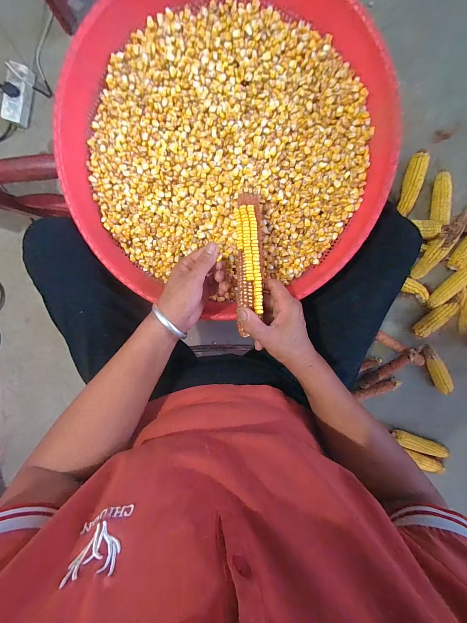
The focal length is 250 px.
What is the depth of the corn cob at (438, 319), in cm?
79.4
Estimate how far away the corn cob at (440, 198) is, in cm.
73.7
